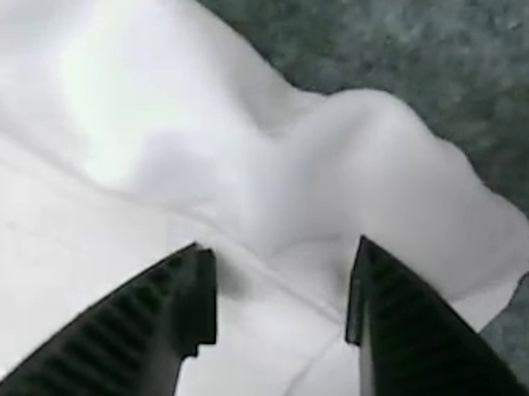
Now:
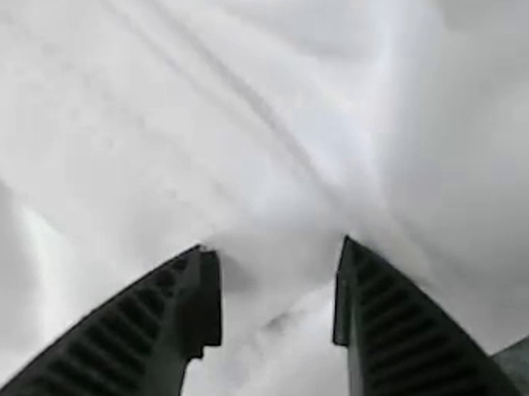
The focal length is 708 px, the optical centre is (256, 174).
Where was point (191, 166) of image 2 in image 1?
hidden
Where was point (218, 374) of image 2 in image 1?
out of view
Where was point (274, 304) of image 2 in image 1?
out of view
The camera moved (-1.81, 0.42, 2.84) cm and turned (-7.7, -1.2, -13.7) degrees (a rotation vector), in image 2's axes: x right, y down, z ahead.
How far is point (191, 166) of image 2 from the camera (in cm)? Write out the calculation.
In image 1: hidden, so can't triangulate
Depth ≈ 11.9 cm
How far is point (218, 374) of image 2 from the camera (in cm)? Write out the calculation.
In image 1: out of view, so can't triangulate
Depth ≈ 14.7 cm
